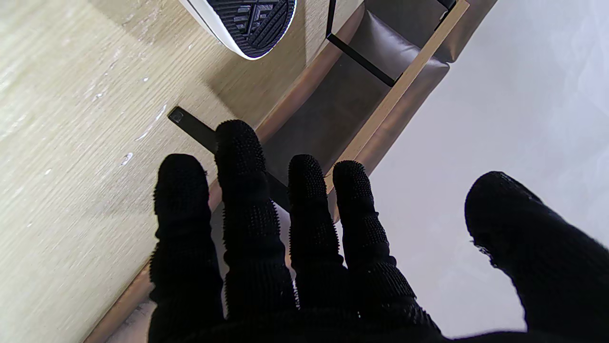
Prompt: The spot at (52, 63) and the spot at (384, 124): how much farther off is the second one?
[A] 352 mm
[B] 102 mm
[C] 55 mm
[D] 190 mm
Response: [A] 352 mm

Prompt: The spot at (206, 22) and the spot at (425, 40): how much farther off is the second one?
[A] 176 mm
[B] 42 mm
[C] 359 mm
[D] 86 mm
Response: [C] 359 mm

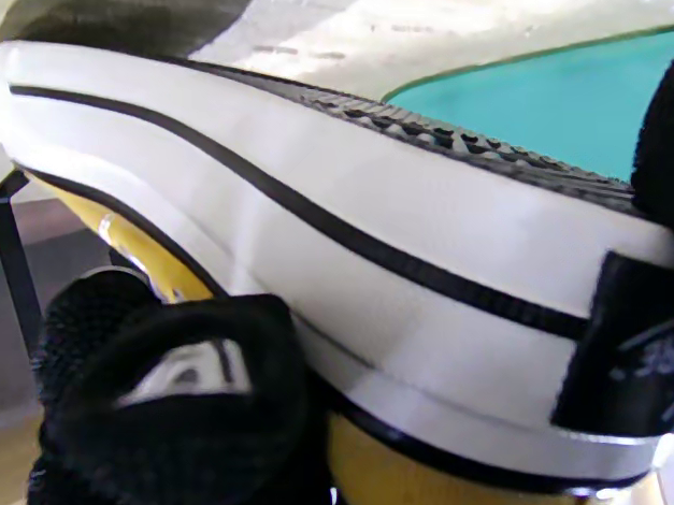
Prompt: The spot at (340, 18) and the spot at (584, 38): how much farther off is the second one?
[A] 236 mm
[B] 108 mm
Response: [B] 108 mm

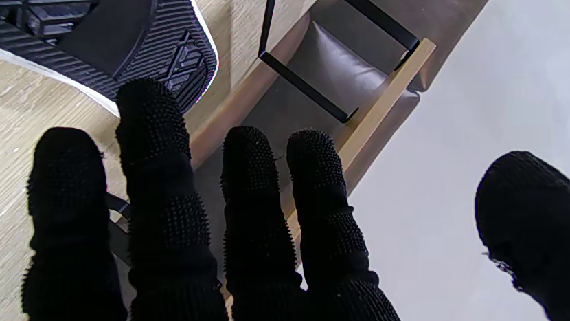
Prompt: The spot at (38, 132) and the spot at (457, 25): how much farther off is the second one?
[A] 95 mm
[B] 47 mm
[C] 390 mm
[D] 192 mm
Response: [C] 390 mm

